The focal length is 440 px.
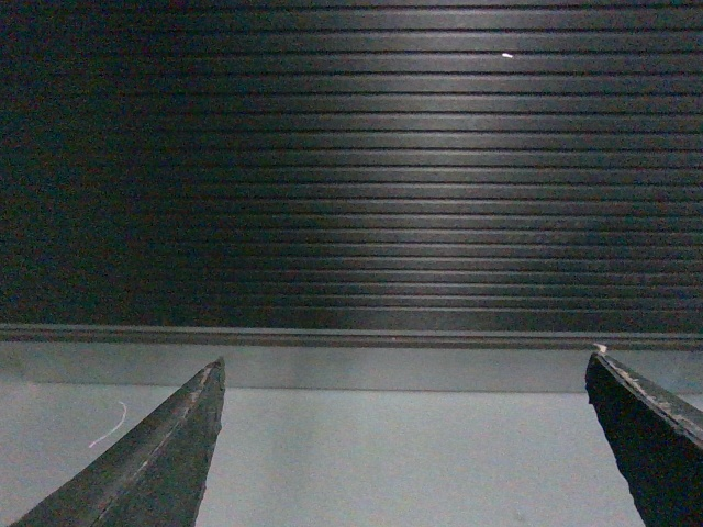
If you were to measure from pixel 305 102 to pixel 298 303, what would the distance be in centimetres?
29.2

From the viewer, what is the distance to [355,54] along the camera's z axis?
20.31 inches

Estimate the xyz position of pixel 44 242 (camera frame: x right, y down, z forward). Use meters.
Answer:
(-0.453, -0.042, 0.631)

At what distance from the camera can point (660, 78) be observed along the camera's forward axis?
520mm

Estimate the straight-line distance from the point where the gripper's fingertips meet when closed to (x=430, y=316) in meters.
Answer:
0.591

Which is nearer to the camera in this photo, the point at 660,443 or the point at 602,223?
the point at 660,443

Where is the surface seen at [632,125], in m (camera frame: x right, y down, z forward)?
(0.335, -0.180, 0.540)

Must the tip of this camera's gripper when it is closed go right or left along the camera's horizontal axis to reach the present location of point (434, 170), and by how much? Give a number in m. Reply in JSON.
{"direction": "right", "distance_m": 0.088}

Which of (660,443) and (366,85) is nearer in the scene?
(660,443)

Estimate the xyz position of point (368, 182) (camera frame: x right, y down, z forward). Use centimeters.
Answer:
(1.2, -11.9, 58.9)

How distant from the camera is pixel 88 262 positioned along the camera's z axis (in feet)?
2.123

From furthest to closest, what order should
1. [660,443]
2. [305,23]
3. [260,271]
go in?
[260,271] > [305,23] > [660,443]

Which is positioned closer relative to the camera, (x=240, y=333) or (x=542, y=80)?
(x=542, y=80)

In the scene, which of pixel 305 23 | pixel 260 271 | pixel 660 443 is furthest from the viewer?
pixel 260 271

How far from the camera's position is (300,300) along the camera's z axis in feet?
2.209

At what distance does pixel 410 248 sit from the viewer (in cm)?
63.0

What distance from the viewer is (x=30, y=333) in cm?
71.0

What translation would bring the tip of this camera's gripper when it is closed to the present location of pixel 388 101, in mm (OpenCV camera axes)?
(25, -228, 430)

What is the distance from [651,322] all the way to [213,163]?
2.236 ft

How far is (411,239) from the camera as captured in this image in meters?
0.622

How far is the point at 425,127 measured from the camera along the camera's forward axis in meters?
0.543

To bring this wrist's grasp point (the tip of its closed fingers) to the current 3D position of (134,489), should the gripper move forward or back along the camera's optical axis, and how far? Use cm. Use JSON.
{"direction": "back", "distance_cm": 3.5}

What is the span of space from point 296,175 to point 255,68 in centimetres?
13.5

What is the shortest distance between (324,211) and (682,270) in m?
0.516

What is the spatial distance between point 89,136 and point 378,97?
372 millimetres

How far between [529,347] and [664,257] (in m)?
0.229

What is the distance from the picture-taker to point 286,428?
72.7cm
